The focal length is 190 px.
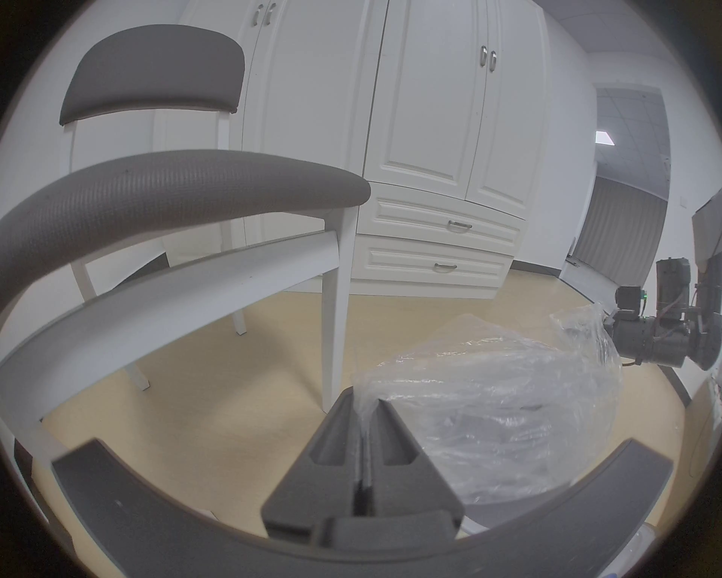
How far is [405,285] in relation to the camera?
2.738 feet

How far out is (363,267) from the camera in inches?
29.79

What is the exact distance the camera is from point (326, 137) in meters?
0.499

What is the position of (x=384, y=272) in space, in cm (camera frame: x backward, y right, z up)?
(-77.9, 9.5, 7.2)

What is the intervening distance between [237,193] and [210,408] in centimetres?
48.2

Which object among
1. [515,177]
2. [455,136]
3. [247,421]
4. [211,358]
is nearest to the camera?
[247,421]

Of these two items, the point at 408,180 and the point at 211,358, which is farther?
the point at 408,180

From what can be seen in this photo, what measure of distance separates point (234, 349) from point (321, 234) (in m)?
0.497

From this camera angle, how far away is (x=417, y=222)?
67.1 cm

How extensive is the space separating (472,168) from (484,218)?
0.670 feet

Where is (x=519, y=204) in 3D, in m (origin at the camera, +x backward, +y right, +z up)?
(-0.668, 0.703, 0.379)

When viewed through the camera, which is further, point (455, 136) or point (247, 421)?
point (455, 136)

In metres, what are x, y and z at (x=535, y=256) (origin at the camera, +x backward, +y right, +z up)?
(-1.484, 1.706, 0.330)

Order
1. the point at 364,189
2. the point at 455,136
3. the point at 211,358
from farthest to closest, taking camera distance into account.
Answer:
the point at 455,136
the point at 211,358
the point at 364,189

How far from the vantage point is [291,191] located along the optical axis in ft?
0.330

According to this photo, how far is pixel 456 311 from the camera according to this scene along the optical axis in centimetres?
80.8

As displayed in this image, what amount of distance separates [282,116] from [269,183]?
621 mm

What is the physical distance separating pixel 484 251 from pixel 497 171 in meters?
0.344

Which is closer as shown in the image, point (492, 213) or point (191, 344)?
point (191, 344)

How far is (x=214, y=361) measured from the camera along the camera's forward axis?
0.431 meters

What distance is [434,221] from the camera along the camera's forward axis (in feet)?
2.211

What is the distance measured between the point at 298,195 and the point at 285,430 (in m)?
0.423

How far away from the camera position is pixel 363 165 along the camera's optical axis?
55.9cm
